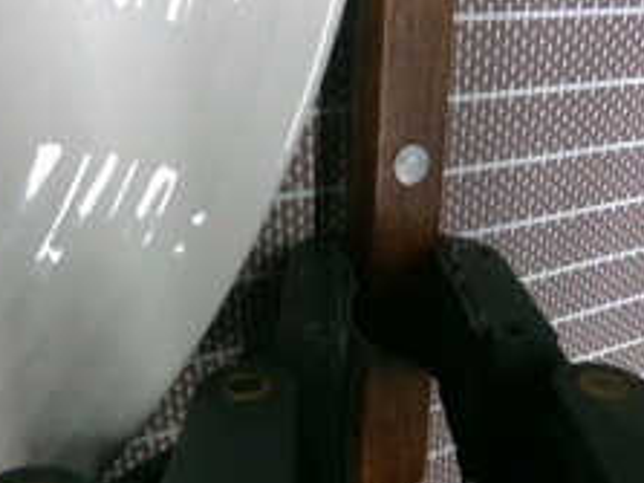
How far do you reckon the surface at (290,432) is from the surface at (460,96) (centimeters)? 6.7 centimeters.
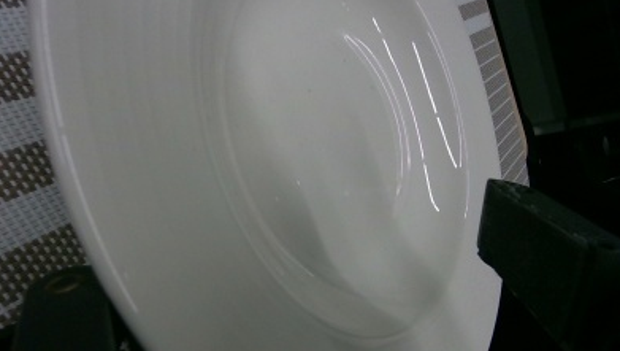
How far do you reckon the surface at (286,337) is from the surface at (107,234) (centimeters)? 5.9 centimeters.
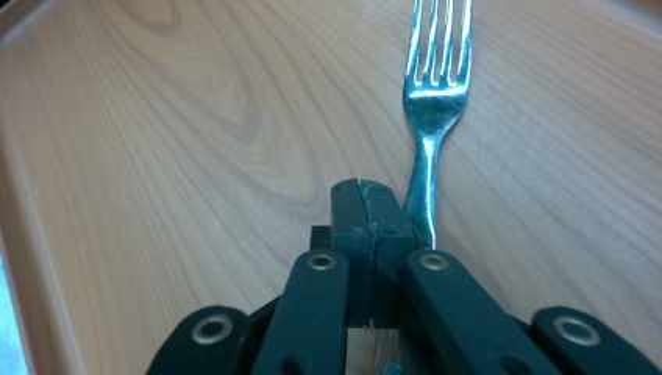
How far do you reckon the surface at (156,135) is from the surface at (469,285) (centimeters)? 15.6 centimeters.
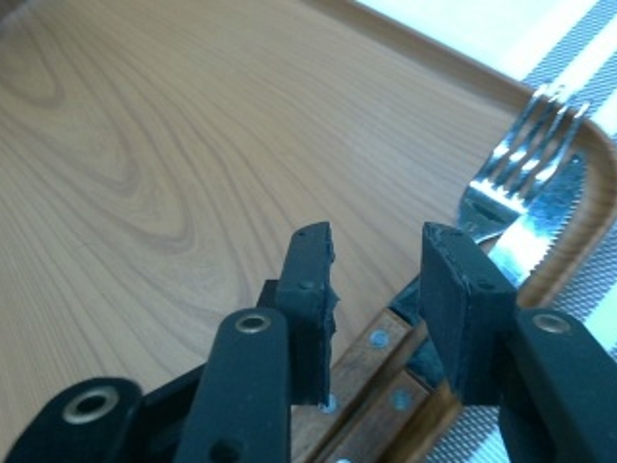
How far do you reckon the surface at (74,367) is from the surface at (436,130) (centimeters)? 18.5 centimeters.
